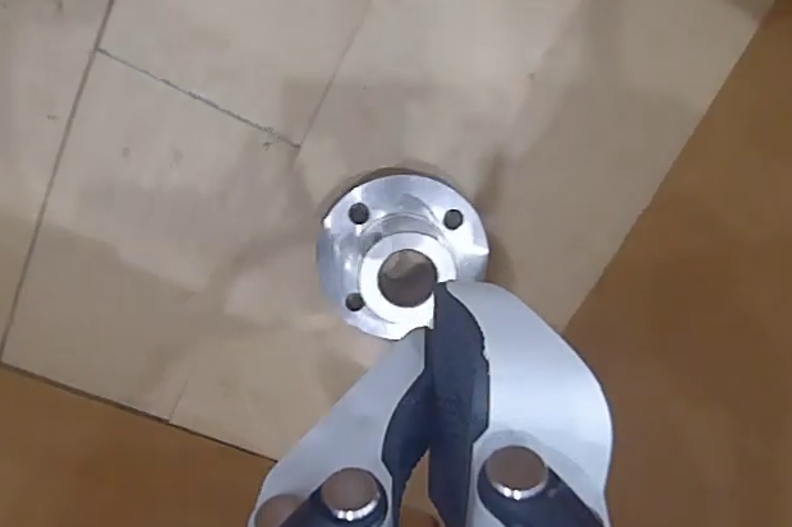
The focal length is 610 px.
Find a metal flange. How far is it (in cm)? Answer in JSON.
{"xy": [381, 243], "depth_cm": 18.7}
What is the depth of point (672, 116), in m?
0.195
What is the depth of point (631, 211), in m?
0.208
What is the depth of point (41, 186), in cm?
18.3
